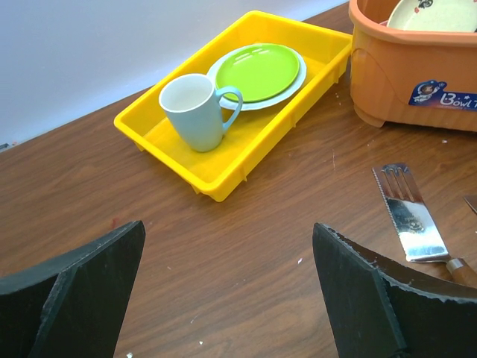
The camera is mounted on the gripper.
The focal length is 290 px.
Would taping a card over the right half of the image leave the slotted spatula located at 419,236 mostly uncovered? no
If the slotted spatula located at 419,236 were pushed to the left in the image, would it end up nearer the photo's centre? yes
